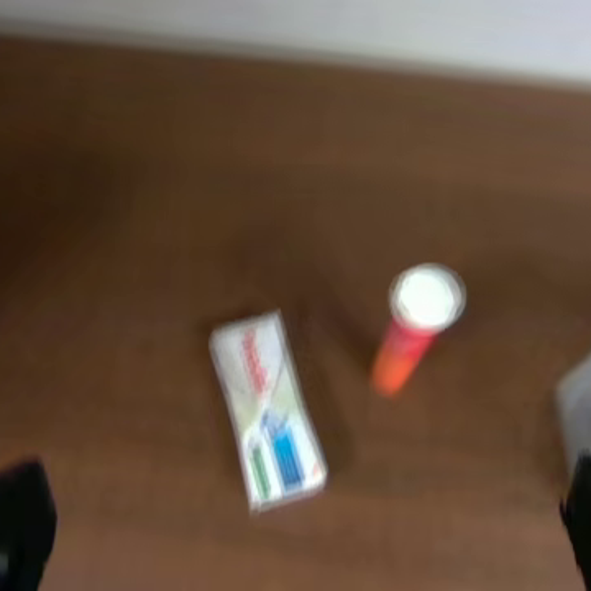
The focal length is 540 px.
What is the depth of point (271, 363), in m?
0.375
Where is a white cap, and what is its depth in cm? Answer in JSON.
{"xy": [429, 297], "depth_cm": 28.5}
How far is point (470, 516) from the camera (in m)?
0.362
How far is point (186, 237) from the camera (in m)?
0.456
